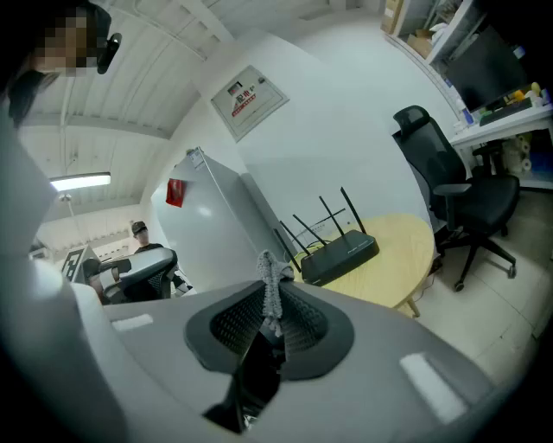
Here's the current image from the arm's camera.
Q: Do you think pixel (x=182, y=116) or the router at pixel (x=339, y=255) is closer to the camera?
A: the router at pixel (x=339, y=255)
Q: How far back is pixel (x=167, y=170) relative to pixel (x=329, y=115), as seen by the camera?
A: 783 mm
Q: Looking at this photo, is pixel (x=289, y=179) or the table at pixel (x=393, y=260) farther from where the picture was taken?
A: pixel (x=289, y=179)
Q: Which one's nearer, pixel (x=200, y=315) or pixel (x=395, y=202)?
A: pixel (x=200, y=315)
